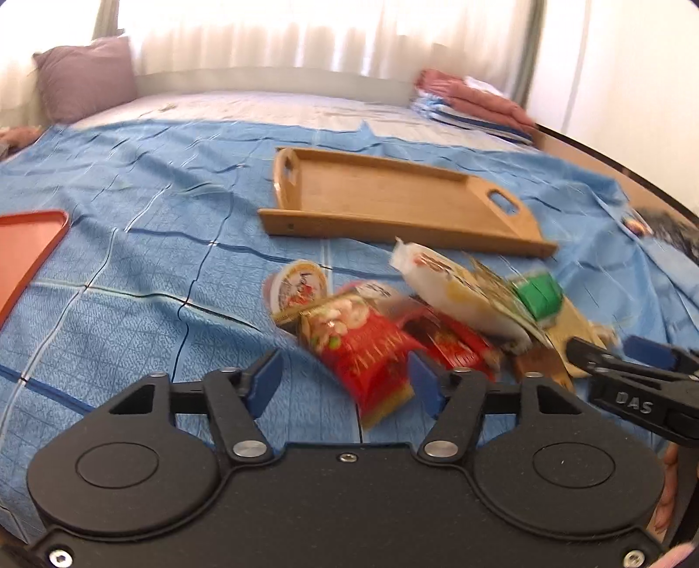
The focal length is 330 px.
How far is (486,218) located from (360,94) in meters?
1.405

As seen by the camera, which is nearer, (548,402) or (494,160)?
(548,402)

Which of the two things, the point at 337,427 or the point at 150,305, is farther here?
the point at 150,305

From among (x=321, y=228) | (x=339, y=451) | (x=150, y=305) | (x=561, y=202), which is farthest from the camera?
(x=561, y=202)

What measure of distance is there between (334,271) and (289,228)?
0.069m

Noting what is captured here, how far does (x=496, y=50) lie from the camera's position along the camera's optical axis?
1407 millimetres

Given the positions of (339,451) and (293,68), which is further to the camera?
(293,68)

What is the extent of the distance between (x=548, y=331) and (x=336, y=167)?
386mm

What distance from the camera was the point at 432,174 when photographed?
1.799 feet

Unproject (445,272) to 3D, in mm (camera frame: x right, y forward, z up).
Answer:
(66, 216, 2)

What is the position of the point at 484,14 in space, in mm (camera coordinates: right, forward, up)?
(767, 1268, 1465)

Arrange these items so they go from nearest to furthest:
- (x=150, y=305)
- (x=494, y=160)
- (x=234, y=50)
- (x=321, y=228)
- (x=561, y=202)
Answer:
(x=150, y=305), (x=321, y=228), (x=561, y=202), (x=494, y=160), (x=234, y=50)

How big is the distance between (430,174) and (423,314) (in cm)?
39.5

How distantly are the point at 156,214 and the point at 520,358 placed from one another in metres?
0.369

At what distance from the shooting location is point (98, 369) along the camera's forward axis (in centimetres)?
15.0

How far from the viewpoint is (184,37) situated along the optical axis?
117.7 centimetres

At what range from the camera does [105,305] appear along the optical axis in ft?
0.634

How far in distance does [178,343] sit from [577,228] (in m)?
0.649

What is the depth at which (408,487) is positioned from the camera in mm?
49

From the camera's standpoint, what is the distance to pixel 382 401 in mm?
159

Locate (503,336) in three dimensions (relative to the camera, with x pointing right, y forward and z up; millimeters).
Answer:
(111, 213, -43)

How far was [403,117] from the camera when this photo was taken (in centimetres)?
125.2

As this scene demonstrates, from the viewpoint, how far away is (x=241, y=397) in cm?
8.7
